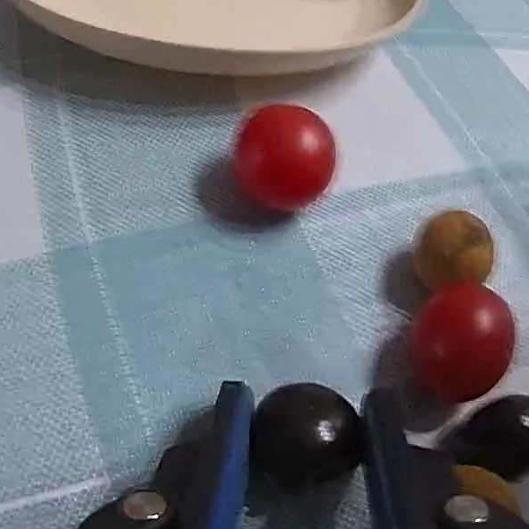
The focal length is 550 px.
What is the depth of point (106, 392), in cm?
14.5
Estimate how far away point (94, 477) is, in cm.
13.2
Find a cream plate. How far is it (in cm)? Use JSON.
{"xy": [188, 3], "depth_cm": 24.6}
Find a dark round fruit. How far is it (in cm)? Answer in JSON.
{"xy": [303, 428], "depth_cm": 11.9}
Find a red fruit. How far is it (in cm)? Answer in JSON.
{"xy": [463, 334], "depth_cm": 15.4}
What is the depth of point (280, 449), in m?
0.118
